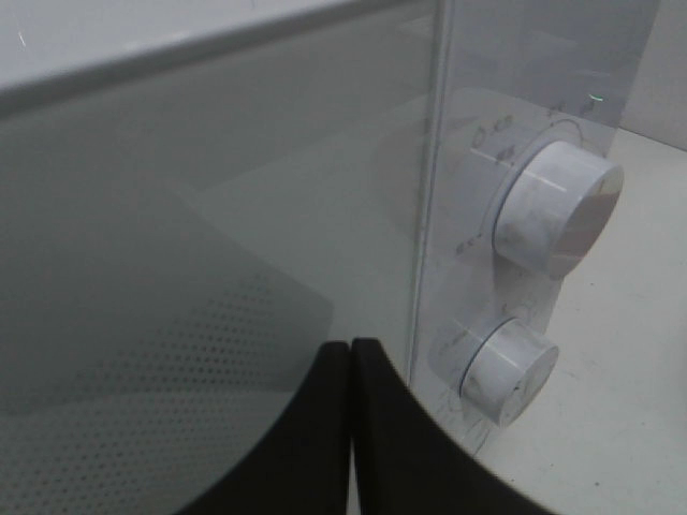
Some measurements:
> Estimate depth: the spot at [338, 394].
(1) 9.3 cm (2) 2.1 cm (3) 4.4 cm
(1)
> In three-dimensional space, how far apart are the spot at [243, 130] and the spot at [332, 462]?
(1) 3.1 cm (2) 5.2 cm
(2)
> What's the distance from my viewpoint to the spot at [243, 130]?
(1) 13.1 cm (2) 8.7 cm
(2)
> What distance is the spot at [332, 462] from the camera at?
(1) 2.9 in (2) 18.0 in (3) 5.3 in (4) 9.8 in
(1)
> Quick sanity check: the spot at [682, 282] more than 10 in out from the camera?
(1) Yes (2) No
(1)
